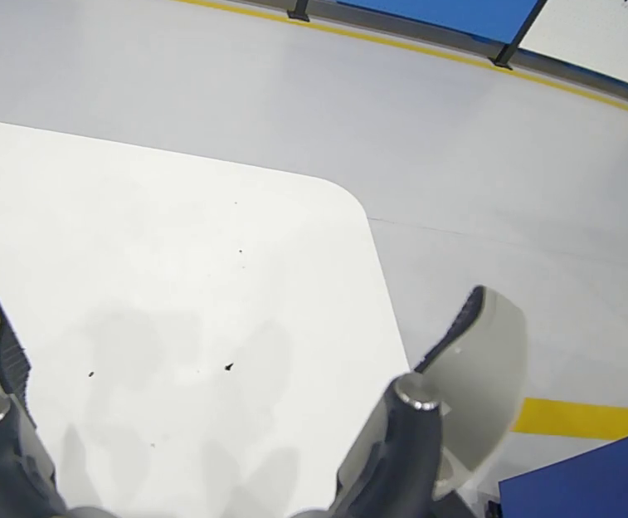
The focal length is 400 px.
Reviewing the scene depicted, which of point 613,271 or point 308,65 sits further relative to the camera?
point 308,65

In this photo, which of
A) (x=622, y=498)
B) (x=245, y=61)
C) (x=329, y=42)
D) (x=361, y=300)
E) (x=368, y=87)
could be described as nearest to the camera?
(x=361, y=300)

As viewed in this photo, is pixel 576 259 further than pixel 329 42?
No

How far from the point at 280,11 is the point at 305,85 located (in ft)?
2.879

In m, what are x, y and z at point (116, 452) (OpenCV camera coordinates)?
(-0.113, 0.113, 0.205)

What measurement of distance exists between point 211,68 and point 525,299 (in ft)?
5.417

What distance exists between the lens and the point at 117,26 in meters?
1.907

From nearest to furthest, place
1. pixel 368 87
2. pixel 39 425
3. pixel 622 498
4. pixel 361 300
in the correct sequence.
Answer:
1. pixel 39 425
2. pixel 361 300
3. pixel 622 498
4. pixel 368 87

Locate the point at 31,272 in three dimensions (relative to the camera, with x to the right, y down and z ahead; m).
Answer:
(-0.210, 0.010, 0.258)

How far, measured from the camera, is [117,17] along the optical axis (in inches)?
77.66

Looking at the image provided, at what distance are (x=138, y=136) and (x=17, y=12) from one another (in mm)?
1189

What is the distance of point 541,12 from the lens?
2812 millimetres

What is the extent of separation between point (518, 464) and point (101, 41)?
2.331 meters

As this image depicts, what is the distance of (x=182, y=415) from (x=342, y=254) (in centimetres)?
21.1

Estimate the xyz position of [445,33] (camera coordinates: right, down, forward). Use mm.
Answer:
(827, -1454, 2838)

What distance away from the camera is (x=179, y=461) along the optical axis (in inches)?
8.51

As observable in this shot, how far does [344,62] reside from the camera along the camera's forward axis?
7.739 ft

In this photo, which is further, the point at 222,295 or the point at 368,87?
the point at 368,87

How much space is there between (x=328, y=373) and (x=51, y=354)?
0.636 ft

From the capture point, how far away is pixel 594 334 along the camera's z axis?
1539 mm

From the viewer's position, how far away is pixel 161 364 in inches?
9.92

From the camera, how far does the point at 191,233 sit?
0.339m

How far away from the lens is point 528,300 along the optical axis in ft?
5.057
